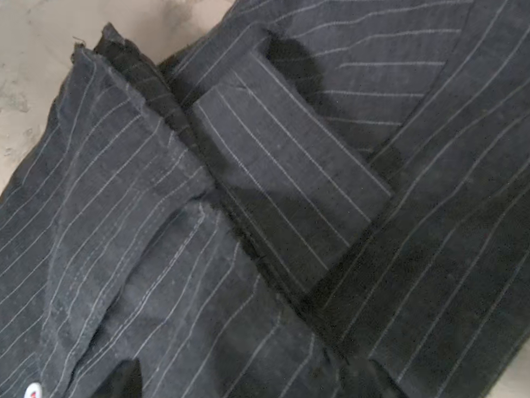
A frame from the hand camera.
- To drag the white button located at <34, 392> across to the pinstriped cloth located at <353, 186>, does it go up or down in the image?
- Up.
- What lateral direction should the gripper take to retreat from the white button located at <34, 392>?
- Right.
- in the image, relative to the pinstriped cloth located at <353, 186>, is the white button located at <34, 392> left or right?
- Left.
